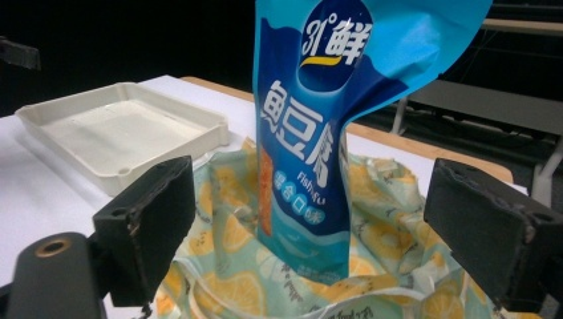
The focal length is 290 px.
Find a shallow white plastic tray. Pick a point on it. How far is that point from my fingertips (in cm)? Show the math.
Where the fingertips would meet: pixel (303, 176), depth ~ 11.2 cm
Shallow white plastic tray: pixel (125, 129), depth ~ 51.1 cm
Forward = object depth - fingertip depth = 51.1 - 11.2 = 39.9 cm
Right of the fingertips ~ -28.5 cm
Down from the fingertips ~ -5.9 cm
Straight-line distance = sqrt(forward**2 + right**2 + down**2) = sqrt(39.9**2 + (-28.5)**2 + (-5.9)**2) = 49.4 cm
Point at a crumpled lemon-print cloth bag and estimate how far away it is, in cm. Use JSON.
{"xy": [377, 266], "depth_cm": 27.9}
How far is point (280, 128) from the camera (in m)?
0.228
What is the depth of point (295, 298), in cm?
16.5
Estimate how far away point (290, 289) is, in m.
0.169
